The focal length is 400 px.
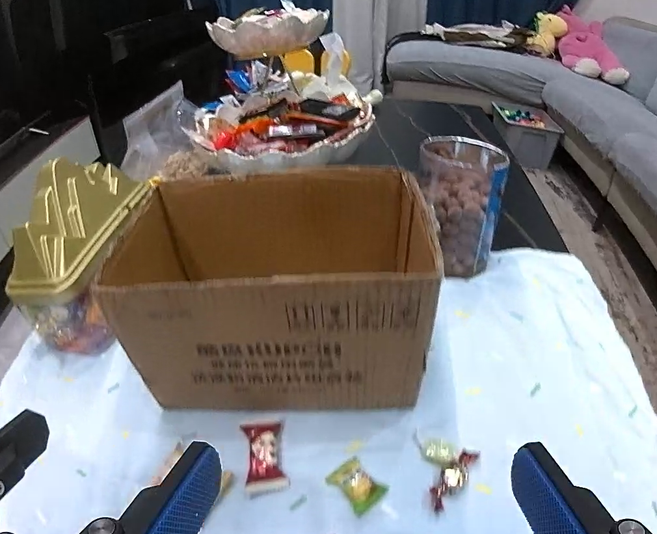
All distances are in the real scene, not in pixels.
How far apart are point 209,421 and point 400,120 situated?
0.788 metres

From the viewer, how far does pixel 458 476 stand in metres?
0.257

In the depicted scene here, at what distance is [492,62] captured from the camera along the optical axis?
1.622 meters

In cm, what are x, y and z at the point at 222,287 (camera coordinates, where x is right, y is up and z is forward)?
(-6.3, -1.1, 23.2)

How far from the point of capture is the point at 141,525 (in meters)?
0.067

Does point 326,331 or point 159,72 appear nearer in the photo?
point 326,331

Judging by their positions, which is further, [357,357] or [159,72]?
[159,72]

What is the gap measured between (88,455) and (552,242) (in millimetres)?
623

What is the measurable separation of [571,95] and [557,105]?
0.339ft

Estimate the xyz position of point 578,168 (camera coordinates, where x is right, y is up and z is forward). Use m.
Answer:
(1.104, 0.490, 1.524)

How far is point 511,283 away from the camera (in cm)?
43.3

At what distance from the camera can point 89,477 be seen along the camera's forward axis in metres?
0.279

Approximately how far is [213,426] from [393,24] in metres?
2.610

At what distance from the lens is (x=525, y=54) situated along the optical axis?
181.5 centimetres

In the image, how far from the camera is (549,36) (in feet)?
6.167

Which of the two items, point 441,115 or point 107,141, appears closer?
point 441,115

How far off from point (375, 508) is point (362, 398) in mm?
90

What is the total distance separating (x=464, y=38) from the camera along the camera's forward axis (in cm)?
174.5

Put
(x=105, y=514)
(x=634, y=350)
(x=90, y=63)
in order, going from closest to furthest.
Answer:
(x=105, y=514) → (x=634, y=350) → (x=90, y=63)

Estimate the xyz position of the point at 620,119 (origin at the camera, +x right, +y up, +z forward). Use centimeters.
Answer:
(99.1, 57.2, 106.6)

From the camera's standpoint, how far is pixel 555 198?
4.577 feet

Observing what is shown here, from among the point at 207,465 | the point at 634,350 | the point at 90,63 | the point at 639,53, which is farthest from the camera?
the point at 639,53

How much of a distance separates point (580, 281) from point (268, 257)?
14.76 inches
